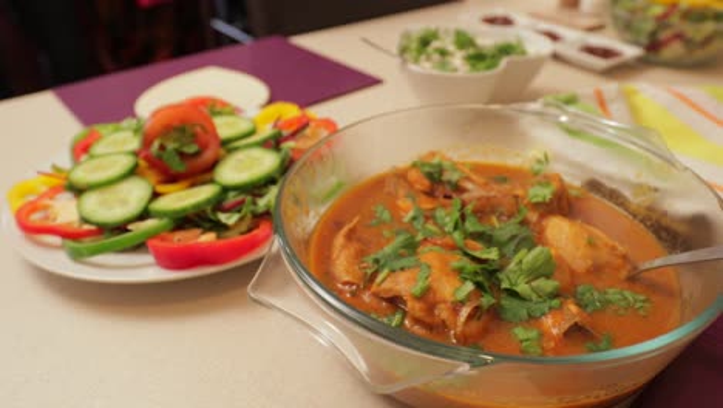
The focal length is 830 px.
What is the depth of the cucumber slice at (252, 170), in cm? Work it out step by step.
Edge pixels: (213, 176), (283, 159)
Actual size ≈ 5.3 cm
Size in pixels = √((283 - 213)² + (176 - 159)²) = 72 px
Depth = focal length · actual size / size in pixels = 830 · 5.3 / 72 = 61.1 cm
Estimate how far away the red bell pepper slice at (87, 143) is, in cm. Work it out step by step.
Edge pixels: (71, 157), (99, 132)
Actual size ≈ 3.1 cm
Size in pixels = √((99 - 71)² + (157 - 132)²) = 38 px
Depth = focal length · actual size / size in pixels = 830 · 3.1 / 38 = 67.7 cm
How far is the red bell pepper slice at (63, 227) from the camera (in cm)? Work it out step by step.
Edge pixels: (19, 229), (101, 229)
Actual size ≈ 5.6 cm
Size in pixels = 101 - 19 = 82 px
Depth = focal length · actual size / size in pixels = 830 · 5.6 / 82 = 56.7 cm
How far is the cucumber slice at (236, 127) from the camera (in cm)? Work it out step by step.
Edge pixels: (217, 133), (253, 121)
Actual size ≈ 3.0 cm
Size in pixels = √((253 - 217)² + (133 - 121)²) = 38 px
Depth = focal length · actual size / size in pixels = 830 · 3.0 / 38 = 65.5 cm
